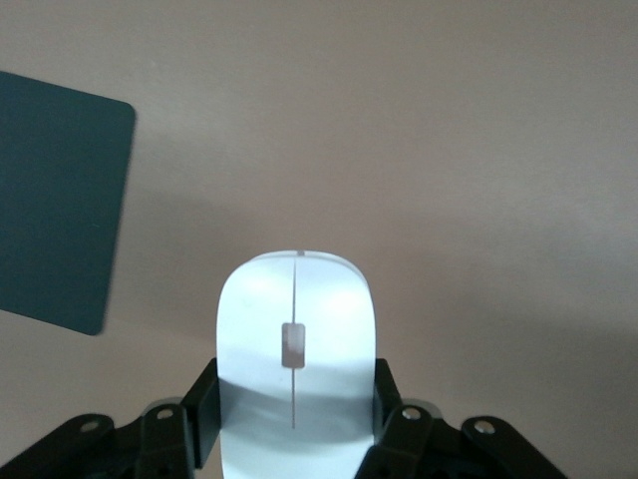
Between the mouse at (296, 359) and the spot at pixel (119, 389), what's the distance?
(A) 51 cm
(B) 11 cm
(C) 31 cm
(D) 19 cm
Answer:
C
which one closer to camera, the spot at pixel (4, 201) or the mouse at (296, 359)?
(A) the spot at pixel (4, 201)
(B) the mouse at (296, 359)
Answer:
B
What's the z-distance of the spot at pixel (540, 226) from the camera?
(A) 57 cm
(B) 108 cm
(C) 203 cm
(D) 30 cm
Answer:
D
How much distance separates the camera from the spot at pixel (423, 374)?
(A) 49 cm
(B) 33 cm
Answer:
B
Find the depth of the spot at pixel (119, 389).
(A) 66 cm
(B) 11 cm
(C) 19 cm
(D) 36 cm
Answer:
D
Which lies at a shorter distance from the camera: the spot at pixel (560, 62) or the spot at pixel (198, 326)?
(A) the spot at pixel (560, 62)
(B) the spot at pixel (198, 326)
Answer:
A
distance the spot at pixel (198, 326) and the spot at pixel (560, 62)
(A) 36 cm
(B) 21 cm
Answer:
A
What distance is the spot at pixel (529, 128) from the camera at?
(A) 29 cm
(B) 43 cm
Answer:
A
